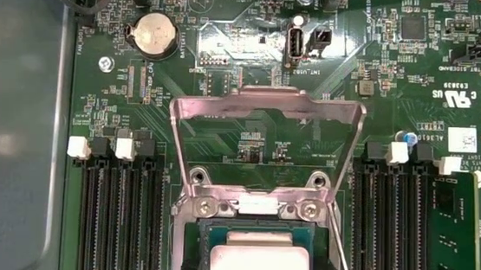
Query: Along the image's horizontal, which way should someone push the coin battery near (155,34) to move it toward the green memory module, right or left?
Result: right
Query: Going by the picture, should the green memory module be shifted right or left to make it more off-centre?
Result: right
Query: Does the coin battery near (155,34) come before or after the image centre in a left-to-right scan?
Result: before
Query: If your eyes travel down the frame, which of the coin battery near (155,34) or the green memory module is the final one they meet?
Result: the green memory module
Query: Sweeping a ruler's edge top-to-bottom across the picture, which object does it meet first, the green memory module or the coin battery near (155,34)?
Result: the coin battery
